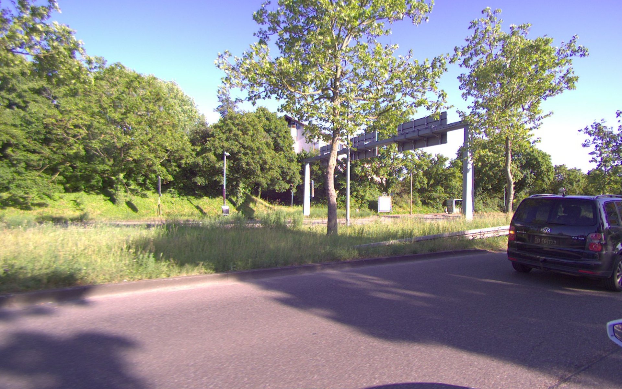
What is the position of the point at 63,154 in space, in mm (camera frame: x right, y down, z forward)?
(-21222, -3445, 27027)

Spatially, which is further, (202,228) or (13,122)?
(13,122)

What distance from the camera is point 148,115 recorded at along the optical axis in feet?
96.0

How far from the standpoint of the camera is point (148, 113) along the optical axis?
29.2m

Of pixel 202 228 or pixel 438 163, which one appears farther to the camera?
pixel 438 163

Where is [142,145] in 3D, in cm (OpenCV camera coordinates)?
(-1460, -421, 2716)

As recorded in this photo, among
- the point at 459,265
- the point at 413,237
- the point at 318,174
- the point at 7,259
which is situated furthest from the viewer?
the point at 318,174

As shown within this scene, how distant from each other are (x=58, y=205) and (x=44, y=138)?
677 cm

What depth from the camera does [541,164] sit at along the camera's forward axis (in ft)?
188

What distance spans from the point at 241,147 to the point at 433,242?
85.8 ft

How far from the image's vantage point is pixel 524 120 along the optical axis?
15.4 meters

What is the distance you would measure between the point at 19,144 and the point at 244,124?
1988 centimetres

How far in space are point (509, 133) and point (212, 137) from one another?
26.2m

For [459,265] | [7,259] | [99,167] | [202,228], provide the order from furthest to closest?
1. [99,167]
2. [202,228]
3. [459,265]
4. [7,259]

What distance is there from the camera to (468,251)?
896cm

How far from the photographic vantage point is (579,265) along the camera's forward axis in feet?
16.3

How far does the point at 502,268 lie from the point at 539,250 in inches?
40.3

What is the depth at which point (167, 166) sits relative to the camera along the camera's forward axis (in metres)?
33.1

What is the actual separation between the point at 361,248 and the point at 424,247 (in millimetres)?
2066

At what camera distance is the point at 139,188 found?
32304mm

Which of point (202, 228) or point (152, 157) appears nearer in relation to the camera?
point (202, 228)

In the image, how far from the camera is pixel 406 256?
7677 millimetres

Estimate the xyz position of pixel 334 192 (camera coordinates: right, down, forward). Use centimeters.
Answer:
(79, -15, 1177)
